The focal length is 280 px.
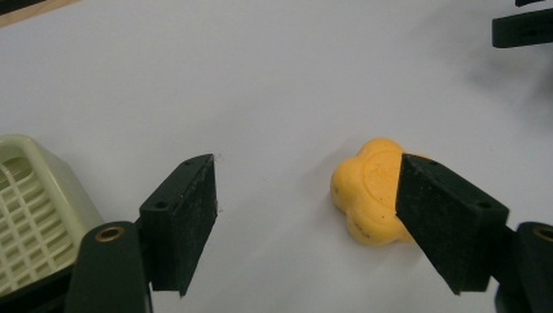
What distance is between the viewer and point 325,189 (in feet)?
0.633

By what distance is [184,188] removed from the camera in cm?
7.7

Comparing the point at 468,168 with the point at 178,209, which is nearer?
the point at 178,209

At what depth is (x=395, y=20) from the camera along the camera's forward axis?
0.302 meters

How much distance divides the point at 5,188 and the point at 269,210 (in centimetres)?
16.2

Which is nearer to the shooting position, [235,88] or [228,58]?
[235,88]

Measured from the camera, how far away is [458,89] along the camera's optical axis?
247 mm

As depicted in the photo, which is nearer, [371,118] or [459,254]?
[459,254]

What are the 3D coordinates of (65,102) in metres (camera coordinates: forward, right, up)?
(0.233, -0.175, 0.045)

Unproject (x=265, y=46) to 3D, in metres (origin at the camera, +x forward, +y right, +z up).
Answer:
(0.275, -0.011, 0.107)

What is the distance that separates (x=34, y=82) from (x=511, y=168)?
39.1 centimetres

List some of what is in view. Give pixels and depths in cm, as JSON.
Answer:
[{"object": "toy", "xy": [365, 192], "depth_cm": 15.6}]

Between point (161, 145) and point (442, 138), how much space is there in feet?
0.705

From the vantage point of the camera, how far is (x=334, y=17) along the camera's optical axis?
0.992ft

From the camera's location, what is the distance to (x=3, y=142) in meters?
0.172

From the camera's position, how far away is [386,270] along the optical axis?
165 mm

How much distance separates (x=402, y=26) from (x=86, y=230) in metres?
0.326

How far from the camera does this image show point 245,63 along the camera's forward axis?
26.1 cm
